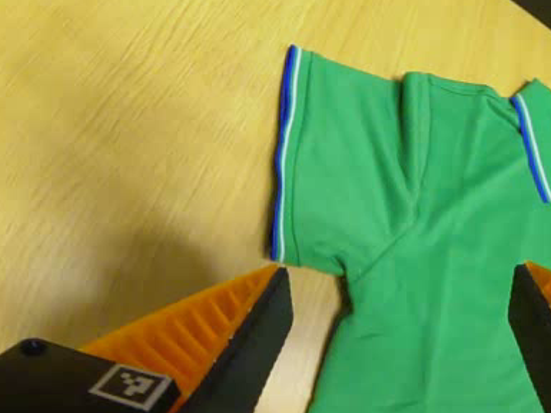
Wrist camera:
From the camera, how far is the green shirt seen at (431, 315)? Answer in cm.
26.6 cm

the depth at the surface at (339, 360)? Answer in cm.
24.4 cm

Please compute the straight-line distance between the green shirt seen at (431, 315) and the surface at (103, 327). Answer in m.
0.187 m

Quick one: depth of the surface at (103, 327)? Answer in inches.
8.5 in

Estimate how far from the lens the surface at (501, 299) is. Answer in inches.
11.1 in

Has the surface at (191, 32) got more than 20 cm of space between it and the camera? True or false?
true

